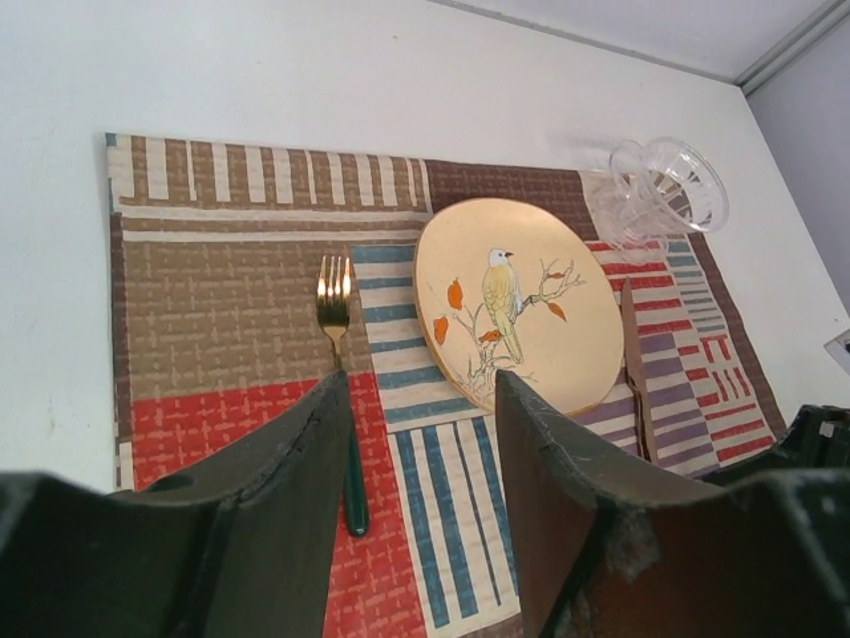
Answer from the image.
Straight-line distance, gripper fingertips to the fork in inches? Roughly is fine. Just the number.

10

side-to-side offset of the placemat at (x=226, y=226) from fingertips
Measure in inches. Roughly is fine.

left by 6

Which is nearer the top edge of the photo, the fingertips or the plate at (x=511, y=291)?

the plate at (x=511, y=291)

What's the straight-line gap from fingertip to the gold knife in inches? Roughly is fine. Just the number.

15

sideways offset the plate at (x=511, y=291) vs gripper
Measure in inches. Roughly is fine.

right by 3

